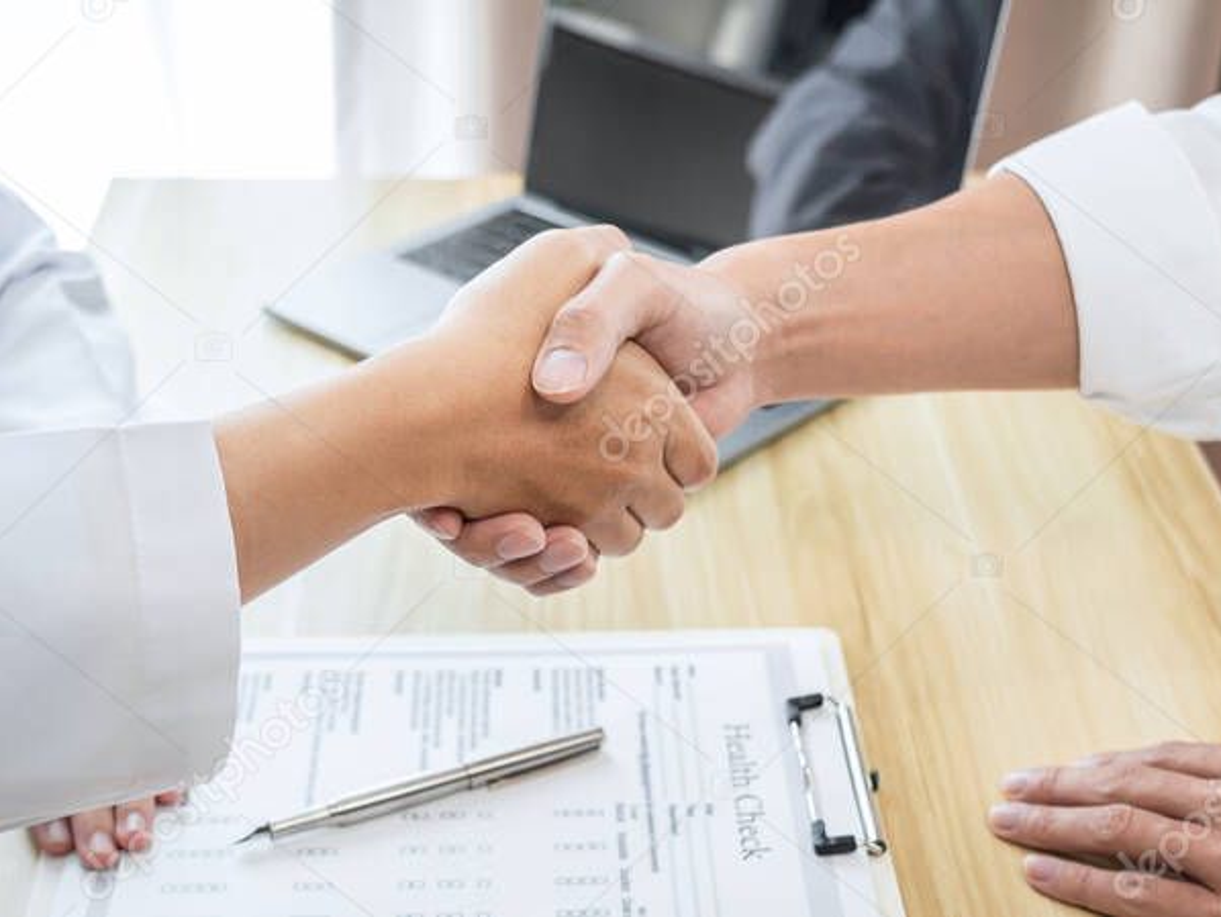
Does point (192, 268) appear closer to the camera than the clipboard metal clip @ (852, 770) in this picture? (yes/no)
=> no
Does point (895, 299) appear closer to the camera than the silver pen @ (431, 787) in this picture? (yes/no)
=> no
Does point (1072, 219) appear closer to the camera than the shirt cuff @ (184, 587) in this picture? (yes/no)
=> no
Find the depth of point (7, 352). Answer in inches. Digits only.
=> 43.1
Report the point-to-point distance between the shirt cuff @ (184, 587) and the clipboard metal clip @ (852, 770). Answer in inches. Digits only.
=> 10.4
